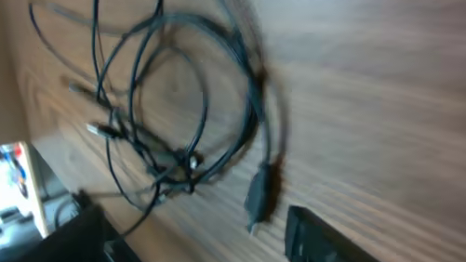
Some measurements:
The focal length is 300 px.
**The plug at (259, 189): left or right of the hand?
a: right
b: left**
a

**How far should I advance the hand so its fingertips are level with the plug at (259, 189)?
a: 0.01 m
b: 0.03 m
c: 0.02 m
d: 0.06 m**
d

